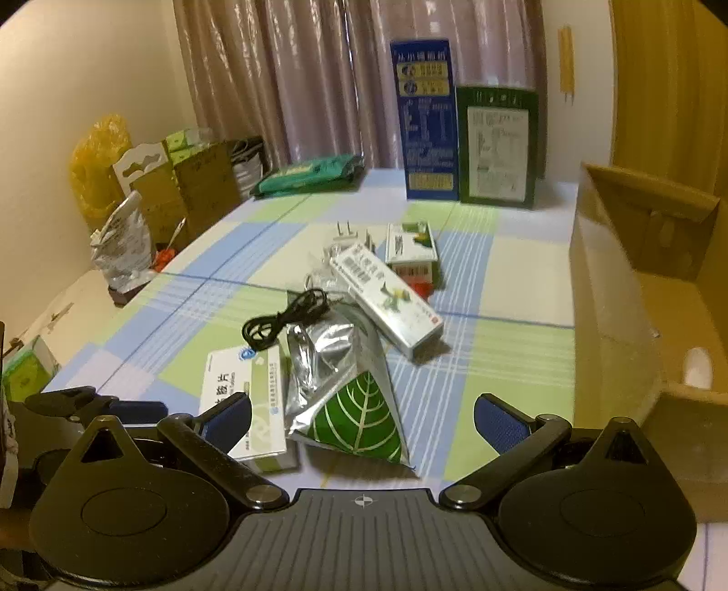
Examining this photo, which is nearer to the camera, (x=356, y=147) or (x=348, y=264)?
(x=348, y=264)

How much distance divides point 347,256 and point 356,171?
423mm

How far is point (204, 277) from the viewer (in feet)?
1.51

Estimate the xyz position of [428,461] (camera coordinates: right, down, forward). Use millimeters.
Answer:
(46, 101, 217)

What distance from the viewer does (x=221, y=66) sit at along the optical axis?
4.480 feet

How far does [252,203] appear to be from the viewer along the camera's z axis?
2.176 feet

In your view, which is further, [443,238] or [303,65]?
[303,65]

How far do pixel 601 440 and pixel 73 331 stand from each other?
139.2 cm

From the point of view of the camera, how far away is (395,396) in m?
0.27

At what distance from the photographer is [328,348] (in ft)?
0.86

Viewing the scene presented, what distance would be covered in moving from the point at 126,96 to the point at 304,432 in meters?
1.99

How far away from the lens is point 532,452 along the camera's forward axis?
6.9 cm

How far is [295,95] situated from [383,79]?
436 mm

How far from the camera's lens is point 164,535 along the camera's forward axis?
0.130 feet

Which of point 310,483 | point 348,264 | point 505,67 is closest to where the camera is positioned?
point 310,483

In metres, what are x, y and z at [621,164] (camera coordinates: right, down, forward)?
(0.533, -0.308, 0.499)

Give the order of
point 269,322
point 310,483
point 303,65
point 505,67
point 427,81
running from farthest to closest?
point 303,65 > point 505,67 > point 427,81 > point 269,322 > point 310,483

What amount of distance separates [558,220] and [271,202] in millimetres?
534

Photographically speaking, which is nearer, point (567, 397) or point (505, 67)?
point (567, 397)

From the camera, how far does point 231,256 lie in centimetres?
49.6

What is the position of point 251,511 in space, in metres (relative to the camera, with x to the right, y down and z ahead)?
(-0.020, 0.036, 0.052)

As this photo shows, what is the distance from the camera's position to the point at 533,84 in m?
1.02

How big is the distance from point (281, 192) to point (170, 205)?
2.297 feet
